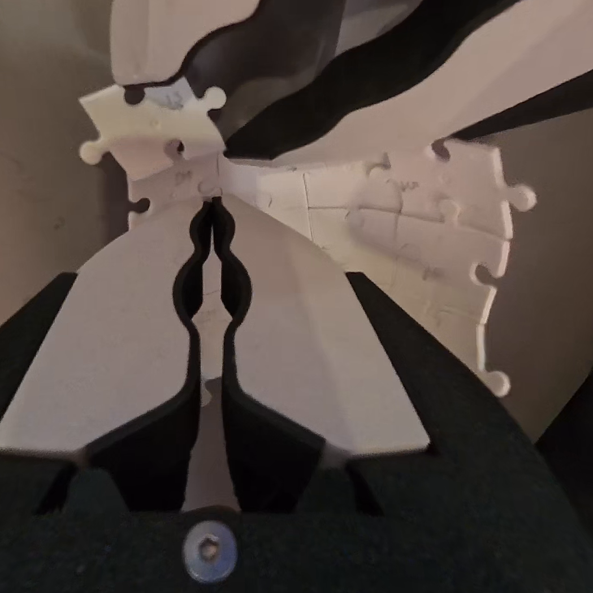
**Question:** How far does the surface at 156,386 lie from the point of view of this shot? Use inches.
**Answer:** 3 in

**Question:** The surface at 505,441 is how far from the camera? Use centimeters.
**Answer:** 7 cm

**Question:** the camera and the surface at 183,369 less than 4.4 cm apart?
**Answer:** no

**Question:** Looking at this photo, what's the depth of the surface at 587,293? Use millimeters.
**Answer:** 245 mm

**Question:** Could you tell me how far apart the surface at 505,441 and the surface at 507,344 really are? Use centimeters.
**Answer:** 18 cm

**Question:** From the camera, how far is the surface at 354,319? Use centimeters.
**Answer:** 9 cm

